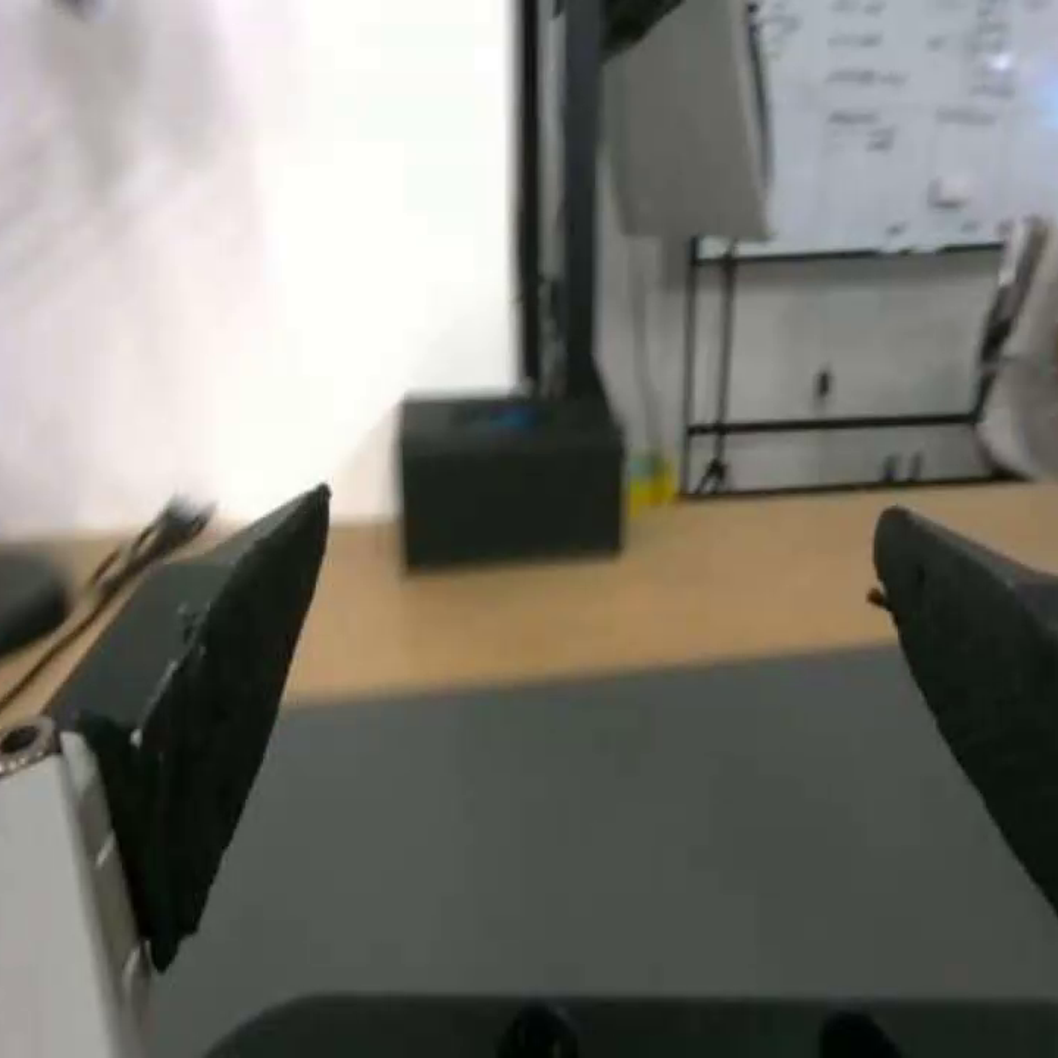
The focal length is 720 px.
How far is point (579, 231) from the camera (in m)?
0.81
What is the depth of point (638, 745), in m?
0.44
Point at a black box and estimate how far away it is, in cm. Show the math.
Location: (509, 479)
Endpoints: (402, 485), (622, 475)
Size in pixels = sqrt((622 - 402)**2 + (485 - 475)**2) = 220 px
True size ~ 19.3 cm
Distance = focal length * true size / size in pixels = 720 * 19.3 / 220 = 63.2 cm
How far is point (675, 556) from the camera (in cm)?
66.8
